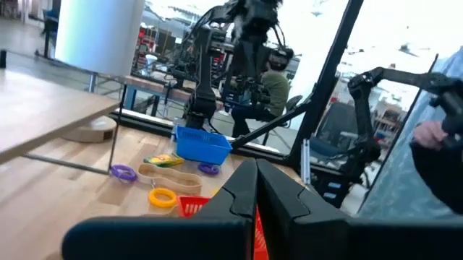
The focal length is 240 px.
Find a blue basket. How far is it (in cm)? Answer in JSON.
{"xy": [202, 144], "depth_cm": 61.5}
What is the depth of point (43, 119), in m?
0.248
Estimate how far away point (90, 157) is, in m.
0.468
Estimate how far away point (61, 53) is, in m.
0.485
